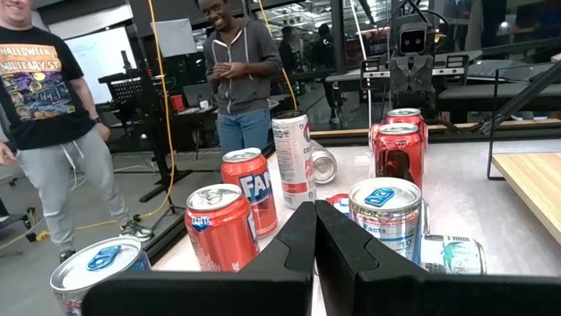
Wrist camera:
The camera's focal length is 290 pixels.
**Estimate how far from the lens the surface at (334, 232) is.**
7.7 centimetres

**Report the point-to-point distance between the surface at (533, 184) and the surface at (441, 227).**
12.5 centimetres

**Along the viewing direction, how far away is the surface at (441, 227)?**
38.1 centimetres

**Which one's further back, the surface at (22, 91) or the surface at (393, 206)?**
the surface at (22, 91)

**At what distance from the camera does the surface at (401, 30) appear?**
52.3 centimetres

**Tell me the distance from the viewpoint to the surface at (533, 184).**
36.3 centimetres

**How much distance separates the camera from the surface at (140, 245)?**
20.2 centimetres

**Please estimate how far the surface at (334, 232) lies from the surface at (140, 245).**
17.3 centimetres

